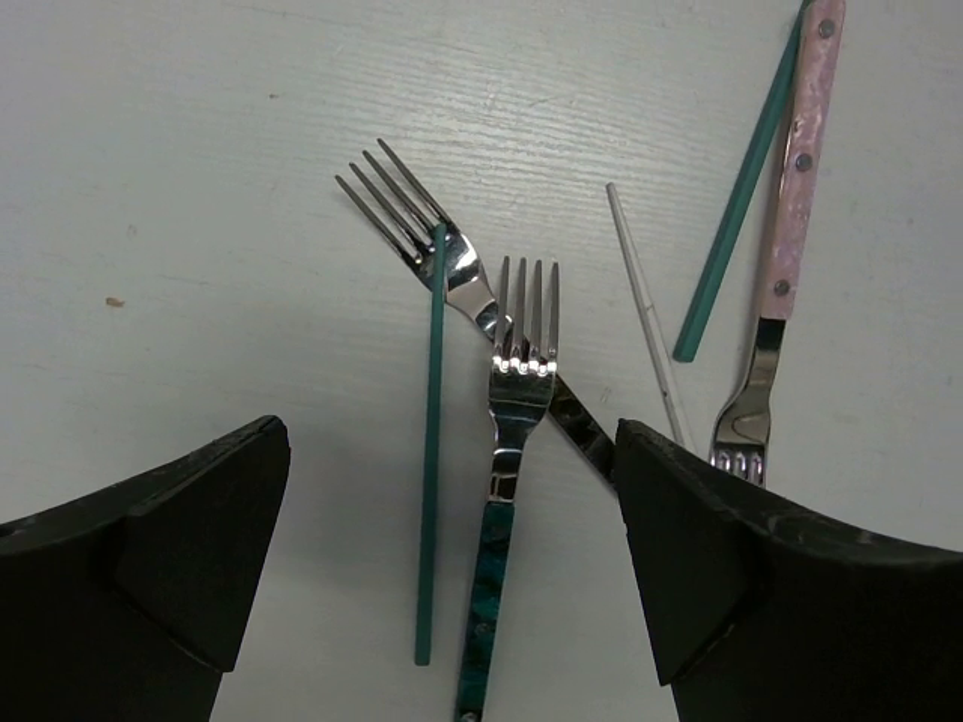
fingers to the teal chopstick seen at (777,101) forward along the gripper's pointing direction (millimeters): 135
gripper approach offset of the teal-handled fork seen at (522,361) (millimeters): 64
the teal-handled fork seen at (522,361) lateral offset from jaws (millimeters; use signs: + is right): +25
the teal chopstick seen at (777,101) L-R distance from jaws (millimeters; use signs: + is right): +119
